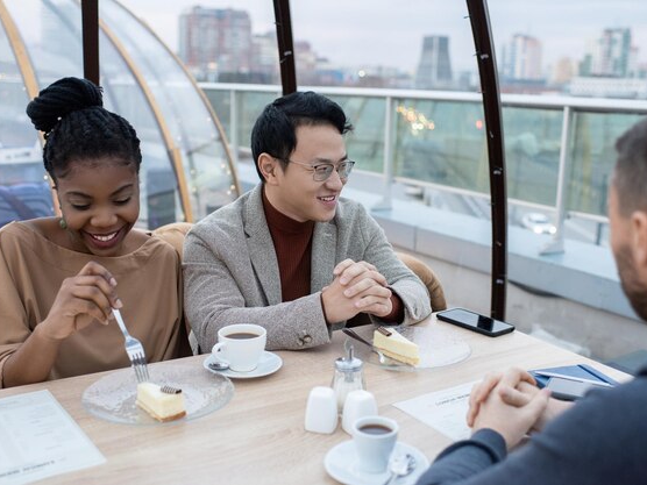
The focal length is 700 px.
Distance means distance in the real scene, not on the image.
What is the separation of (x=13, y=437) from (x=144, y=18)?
470cm

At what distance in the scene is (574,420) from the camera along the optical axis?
851 mm

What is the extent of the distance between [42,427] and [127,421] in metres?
0.16

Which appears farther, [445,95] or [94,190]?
[445,95]

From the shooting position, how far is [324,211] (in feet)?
7.24

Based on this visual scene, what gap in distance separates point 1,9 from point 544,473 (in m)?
4.83

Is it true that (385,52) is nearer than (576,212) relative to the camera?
No

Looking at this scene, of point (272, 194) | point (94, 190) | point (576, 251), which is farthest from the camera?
point (576, 251)

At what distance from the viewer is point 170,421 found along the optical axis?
1392mm

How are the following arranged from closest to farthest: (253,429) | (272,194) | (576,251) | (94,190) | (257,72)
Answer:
(253,429) → (94,190) → (272,194) → (576,251) → (257,72)

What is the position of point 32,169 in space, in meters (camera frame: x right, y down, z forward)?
(-2.16, -0.54, 5.14)

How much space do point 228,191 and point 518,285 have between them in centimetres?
294

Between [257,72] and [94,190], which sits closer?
[94,190]

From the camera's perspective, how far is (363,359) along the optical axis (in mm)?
1776

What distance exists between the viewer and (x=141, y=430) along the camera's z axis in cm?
135

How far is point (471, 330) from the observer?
203 centimetres

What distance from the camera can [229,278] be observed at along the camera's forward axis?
205cm

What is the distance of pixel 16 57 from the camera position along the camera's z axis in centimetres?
493

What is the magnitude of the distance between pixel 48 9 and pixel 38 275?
3.59 meters

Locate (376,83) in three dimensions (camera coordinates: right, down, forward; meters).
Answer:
(0.44, -1.33, 5.83)

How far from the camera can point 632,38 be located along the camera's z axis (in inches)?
190

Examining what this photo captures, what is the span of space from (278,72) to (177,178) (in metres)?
2.84

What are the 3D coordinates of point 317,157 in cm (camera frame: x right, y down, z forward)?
(-2, -27, 220)
